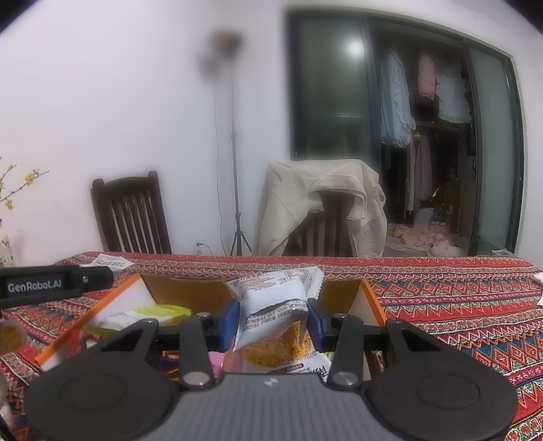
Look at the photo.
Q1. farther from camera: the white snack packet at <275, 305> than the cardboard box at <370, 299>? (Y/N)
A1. N

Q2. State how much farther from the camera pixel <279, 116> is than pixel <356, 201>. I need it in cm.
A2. about 64.4 cm

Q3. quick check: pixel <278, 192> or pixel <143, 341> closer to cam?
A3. pixel <143, 341>

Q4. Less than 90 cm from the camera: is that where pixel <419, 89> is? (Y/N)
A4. N

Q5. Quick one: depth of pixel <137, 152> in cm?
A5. about 94.9 cm

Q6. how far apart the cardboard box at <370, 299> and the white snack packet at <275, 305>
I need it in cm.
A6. about 17.7 cm

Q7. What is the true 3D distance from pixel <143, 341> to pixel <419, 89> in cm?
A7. about 277.6 cm

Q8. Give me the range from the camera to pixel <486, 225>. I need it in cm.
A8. about 176.0 cm

